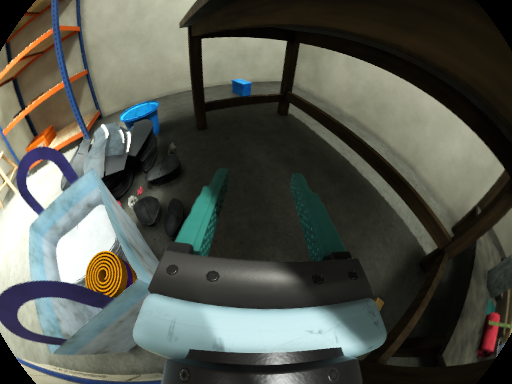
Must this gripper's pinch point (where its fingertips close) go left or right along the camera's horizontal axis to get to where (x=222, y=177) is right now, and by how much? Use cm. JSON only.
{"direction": "left", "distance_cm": 3.2}

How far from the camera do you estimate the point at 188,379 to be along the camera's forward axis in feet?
0.07

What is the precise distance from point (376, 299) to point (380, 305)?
26 millimetres

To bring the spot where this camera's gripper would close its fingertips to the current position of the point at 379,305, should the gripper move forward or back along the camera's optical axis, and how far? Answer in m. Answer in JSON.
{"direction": "forward", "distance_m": 0.193}

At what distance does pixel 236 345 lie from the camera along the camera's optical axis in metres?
0.03

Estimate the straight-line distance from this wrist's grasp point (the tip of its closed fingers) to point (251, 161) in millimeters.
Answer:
603

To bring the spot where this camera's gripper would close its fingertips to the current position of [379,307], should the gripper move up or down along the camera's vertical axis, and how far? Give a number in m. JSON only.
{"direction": "down", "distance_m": 0.362}

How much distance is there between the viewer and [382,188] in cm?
71.7

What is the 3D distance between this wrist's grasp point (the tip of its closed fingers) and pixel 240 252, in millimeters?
381

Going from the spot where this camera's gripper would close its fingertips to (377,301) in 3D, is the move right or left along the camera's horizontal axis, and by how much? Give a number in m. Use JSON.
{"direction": "right", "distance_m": 0.364}

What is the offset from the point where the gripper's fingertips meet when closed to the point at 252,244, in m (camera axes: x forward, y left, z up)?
(0.346, 0.014, -0.171)

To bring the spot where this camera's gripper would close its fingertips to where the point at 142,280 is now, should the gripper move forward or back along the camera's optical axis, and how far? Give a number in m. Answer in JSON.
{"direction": "forward", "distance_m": 0.024}

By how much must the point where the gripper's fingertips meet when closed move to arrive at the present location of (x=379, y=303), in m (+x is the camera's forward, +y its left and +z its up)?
(0.198, -0.371, -0.352)

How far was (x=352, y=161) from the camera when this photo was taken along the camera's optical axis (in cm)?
82.8

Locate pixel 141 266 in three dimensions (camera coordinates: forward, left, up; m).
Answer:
(0.236, 0.195, -0.127)

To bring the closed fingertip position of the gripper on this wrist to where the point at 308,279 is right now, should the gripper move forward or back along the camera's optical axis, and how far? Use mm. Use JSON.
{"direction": "back", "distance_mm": 113}

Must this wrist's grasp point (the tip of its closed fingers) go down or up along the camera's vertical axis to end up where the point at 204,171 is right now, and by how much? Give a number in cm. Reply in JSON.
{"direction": "up", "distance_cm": 7.1}

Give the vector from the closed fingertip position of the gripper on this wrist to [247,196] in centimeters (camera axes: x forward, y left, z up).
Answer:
(46.4, 3.4, -2.9)
